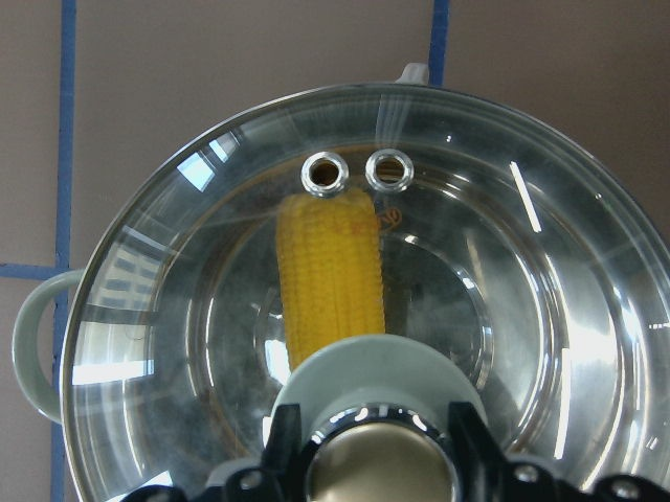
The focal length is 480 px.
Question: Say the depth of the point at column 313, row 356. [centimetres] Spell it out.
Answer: Sixteen centimetres

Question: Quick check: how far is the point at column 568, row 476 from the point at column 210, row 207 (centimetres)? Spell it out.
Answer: Twenty centimetres

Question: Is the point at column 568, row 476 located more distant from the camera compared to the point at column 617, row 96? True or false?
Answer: False

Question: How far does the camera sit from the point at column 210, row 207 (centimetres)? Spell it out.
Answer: Twenty-one centimetres

